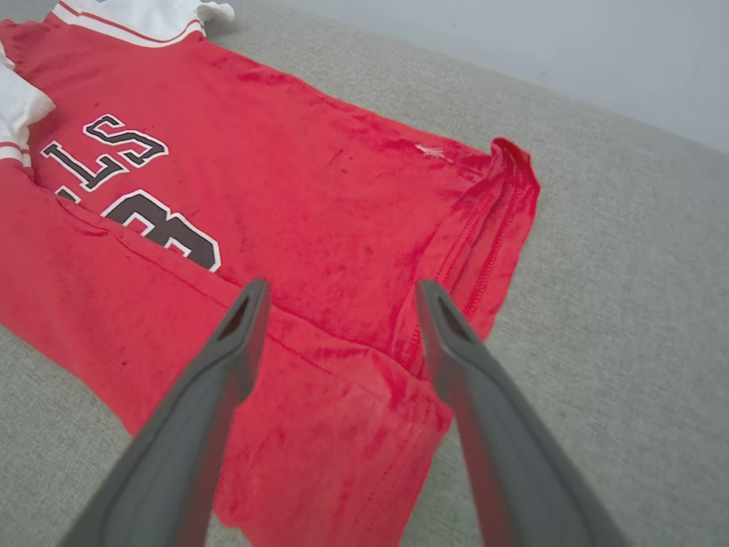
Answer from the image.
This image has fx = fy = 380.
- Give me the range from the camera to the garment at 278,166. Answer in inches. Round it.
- 9 inches.
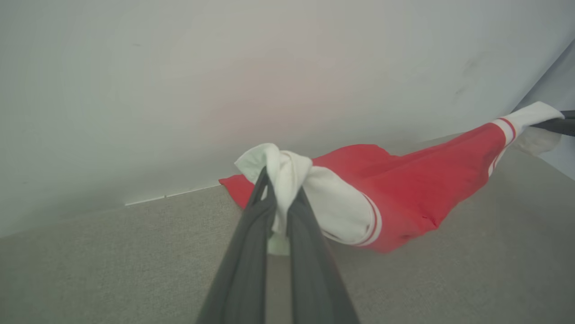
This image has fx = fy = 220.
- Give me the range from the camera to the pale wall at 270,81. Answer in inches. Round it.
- 16 inches.
